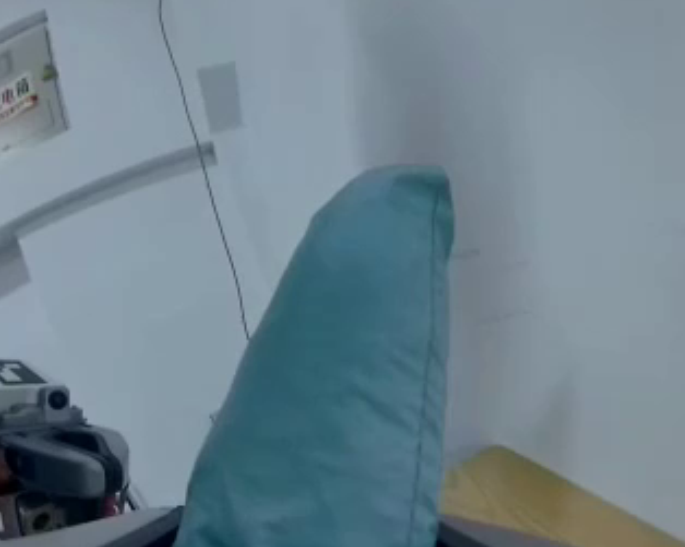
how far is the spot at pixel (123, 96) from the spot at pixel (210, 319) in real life They're about 73.3 cm apart.
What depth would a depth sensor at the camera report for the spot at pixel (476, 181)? It's about 33.0 cm away.
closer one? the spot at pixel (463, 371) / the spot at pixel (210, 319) The spot at pixel (463, 371) is in front.
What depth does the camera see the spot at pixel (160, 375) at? I'd say 87.0 cm.
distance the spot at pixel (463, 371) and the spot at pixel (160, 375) Around 86.4 cm, point to point.
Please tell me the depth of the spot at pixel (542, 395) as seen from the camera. The depth is 31.1 cm.
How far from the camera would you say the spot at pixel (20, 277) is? That's 78.8 cm.
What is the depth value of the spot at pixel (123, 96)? Around 84.9 cm.
